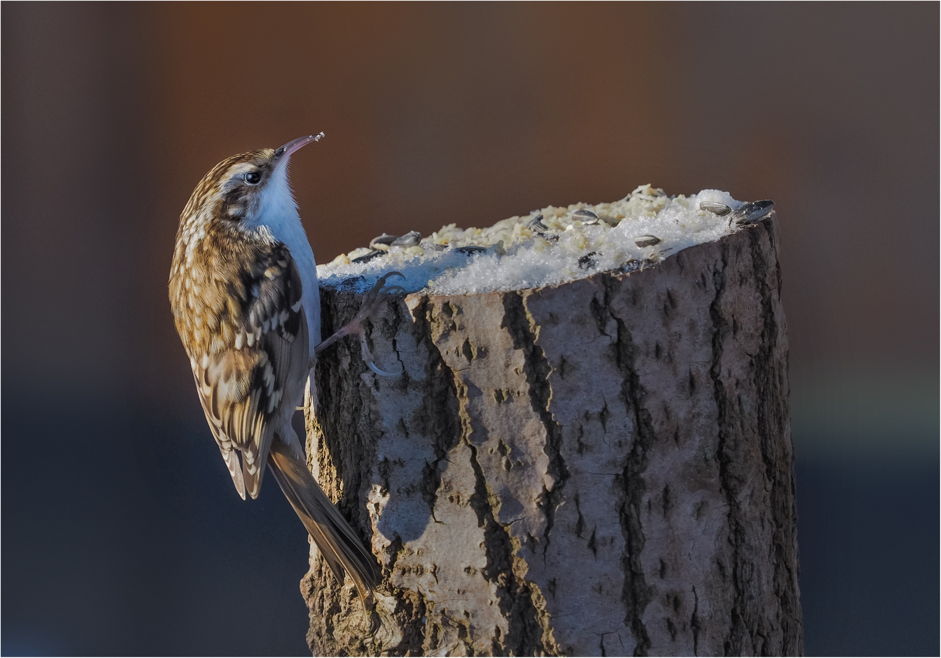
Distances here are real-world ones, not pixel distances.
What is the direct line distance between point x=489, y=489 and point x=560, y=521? 17 mm
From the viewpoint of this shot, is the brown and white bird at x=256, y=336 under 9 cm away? no
